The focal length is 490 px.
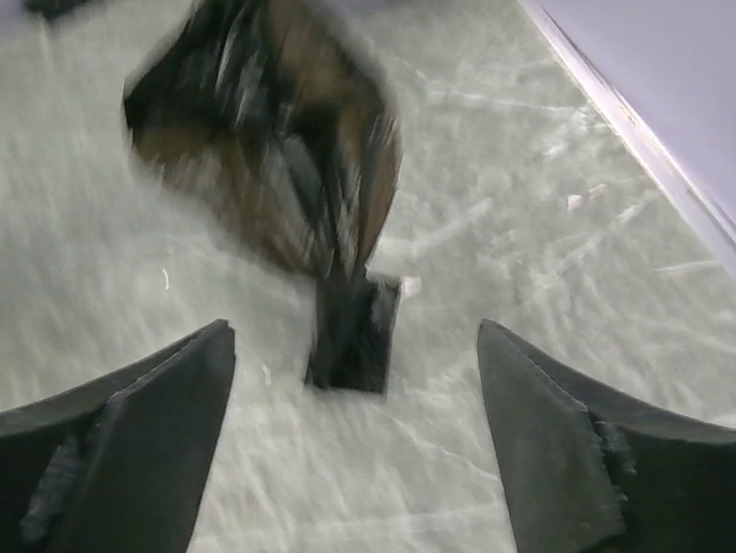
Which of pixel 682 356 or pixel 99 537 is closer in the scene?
pixel 99 537

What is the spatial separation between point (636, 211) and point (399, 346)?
0.29m

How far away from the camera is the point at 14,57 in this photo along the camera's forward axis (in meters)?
0.56

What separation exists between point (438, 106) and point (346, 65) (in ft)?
1.17

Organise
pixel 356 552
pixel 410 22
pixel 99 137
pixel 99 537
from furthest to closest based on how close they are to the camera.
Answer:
pixel 410 22, pixel 99 137, pixel 356 552, pixel 99 537

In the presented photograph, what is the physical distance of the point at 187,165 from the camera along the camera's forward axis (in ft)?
0.77

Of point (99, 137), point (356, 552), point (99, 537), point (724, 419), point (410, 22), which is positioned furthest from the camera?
point (410, 22)

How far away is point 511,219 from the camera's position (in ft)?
1.64

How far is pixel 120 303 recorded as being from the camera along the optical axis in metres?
0.48

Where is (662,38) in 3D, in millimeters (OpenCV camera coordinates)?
(298, -240, 478)

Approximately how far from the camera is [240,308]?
0.48m

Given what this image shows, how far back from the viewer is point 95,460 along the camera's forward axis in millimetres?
77

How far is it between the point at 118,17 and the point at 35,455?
66.6 centimetres

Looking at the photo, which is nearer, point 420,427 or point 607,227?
point 420,427

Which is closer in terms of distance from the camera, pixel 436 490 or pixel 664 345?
pixel 436 490

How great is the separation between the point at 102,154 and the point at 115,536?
0.54 m

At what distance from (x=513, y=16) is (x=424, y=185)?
0.25 metres

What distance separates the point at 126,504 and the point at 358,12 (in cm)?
60.7

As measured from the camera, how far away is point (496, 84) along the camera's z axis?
546 mm

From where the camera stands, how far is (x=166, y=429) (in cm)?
10.2

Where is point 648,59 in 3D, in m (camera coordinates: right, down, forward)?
(0.298, -0.231, 0.505)

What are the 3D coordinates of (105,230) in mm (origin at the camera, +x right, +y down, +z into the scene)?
(-273, -47, 501)

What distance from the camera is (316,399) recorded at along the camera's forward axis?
45.1 centimetres
